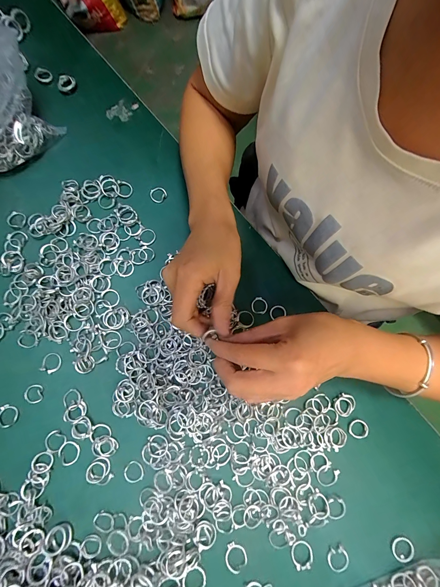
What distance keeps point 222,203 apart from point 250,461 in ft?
0.91

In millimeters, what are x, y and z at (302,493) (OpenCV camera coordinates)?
(90, 217, 288)

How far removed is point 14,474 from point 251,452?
0.26 m

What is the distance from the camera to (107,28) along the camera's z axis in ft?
4.39

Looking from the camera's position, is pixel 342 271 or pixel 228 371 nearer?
pixel 228 371

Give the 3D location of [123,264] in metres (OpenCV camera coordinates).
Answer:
(-0.120, -0.036, 0.332)

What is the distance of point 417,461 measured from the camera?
0.985ft

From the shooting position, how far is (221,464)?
292 millimetres

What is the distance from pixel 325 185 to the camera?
0.22 metres

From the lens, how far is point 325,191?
223 mm

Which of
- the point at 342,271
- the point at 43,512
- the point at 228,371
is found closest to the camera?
the point at 228,371

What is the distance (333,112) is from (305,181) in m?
0.05

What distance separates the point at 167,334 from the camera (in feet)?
1.04

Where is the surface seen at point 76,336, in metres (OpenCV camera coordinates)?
(-0.170, 0.051, 0.315)

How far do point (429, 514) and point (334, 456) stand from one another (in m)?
0.12

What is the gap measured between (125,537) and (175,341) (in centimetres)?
20.6

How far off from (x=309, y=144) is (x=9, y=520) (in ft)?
1.52

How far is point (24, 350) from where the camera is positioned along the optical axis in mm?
312

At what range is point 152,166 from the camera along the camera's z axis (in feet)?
1.18

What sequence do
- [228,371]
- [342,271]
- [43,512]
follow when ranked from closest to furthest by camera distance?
[228,371], [342,271], [43,512]

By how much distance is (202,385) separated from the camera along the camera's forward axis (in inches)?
12.09

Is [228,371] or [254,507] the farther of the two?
[254,507]
